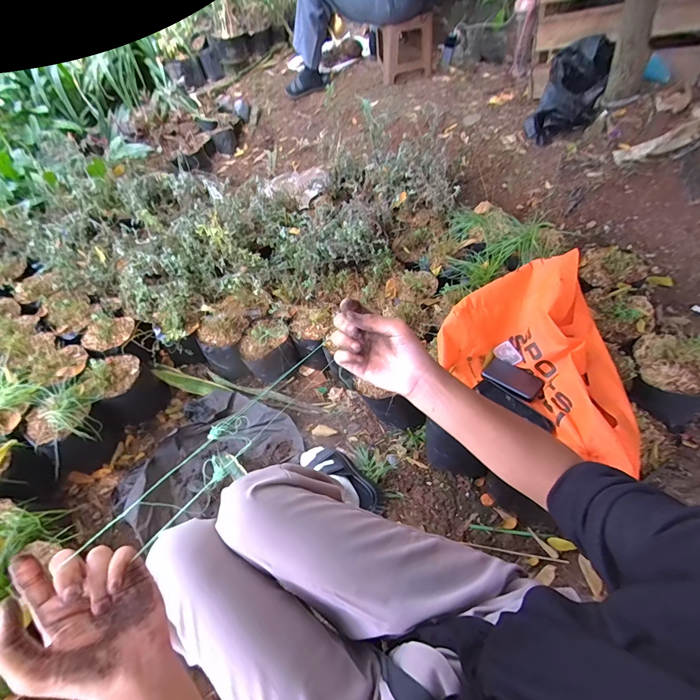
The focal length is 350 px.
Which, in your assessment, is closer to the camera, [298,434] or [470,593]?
[470,593]

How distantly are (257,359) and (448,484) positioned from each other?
1.929ft

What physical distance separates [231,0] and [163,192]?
1376 millimetres

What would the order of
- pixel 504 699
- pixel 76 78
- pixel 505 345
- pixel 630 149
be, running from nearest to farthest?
1. pixel 504 699
2. pixel 505 345
3. pixel 630 149
4. pixel 76 78

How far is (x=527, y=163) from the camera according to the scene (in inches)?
49.09

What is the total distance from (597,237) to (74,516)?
1.603 meters

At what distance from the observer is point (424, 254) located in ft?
3.378

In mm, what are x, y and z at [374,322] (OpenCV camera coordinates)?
(24, -27, 343)

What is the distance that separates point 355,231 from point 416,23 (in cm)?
134.0

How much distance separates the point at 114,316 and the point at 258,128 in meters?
1.430

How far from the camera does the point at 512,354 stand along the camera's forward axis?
0.719m

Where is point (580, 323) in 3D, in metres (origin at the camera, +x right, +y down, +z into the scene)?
(0.439, -0.051, 0.661)

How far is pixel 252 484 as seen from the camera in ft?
1.426

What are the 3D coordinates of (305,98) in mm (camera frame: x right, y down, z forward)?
(-243, -1379, 1897)

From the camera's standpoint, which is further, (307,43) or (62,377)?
(307,43)

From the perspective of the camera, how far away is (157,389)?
1011 millimetres

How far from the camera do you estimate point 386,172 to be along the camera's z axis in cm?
118.1

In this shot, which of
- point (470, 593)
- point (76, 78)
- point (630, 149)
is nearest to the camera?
point (470, 593)

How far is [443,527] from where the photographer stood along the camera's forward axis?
2.364 ft

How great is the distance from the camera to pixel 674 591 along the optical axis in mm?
204

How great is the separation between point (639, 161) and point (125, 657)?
1583 mm

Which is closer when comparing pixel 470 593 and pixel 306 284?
pixel 470 593

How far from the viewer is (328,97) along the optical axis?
176.2 cm
